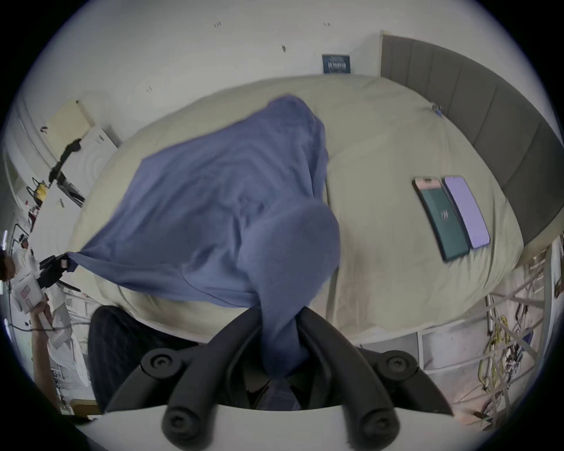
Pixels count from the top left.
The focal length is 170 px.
- For this image, determine the depth of the point at 379,114. A rough figure will do. Write numbers in words.
- Thirteen inches
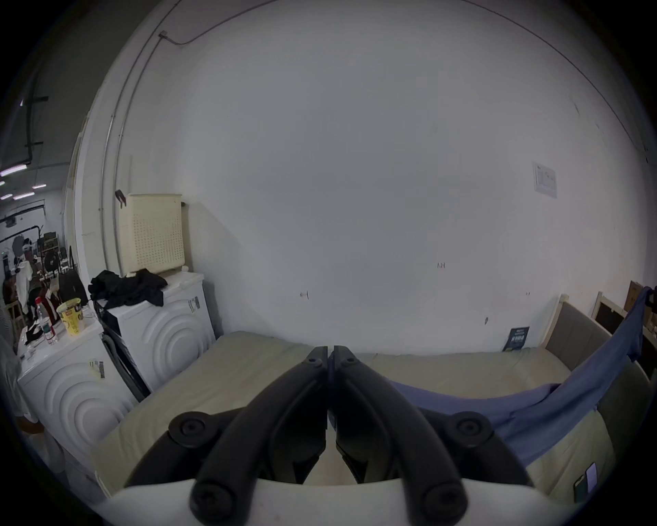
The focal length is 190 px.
- For this image, determine the depth of the point at 316,126. A rough figure will do. Write numbers in words.
- Thirty inches
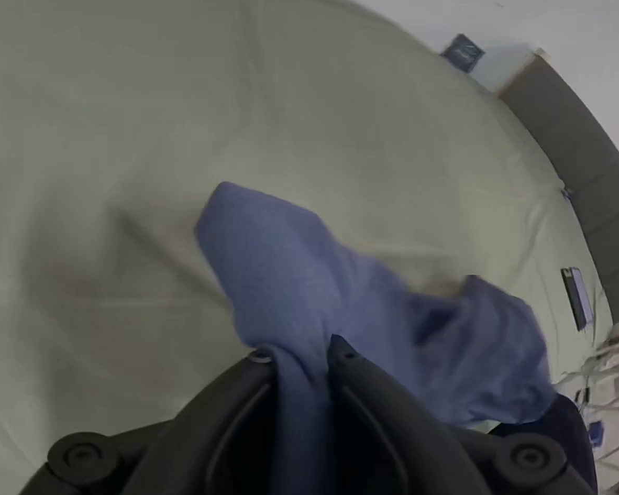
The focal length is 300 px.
- For this image, determine the depth of the point at 420,27. A rough figure will do. Write numbers in words.
- Thirty-five inches
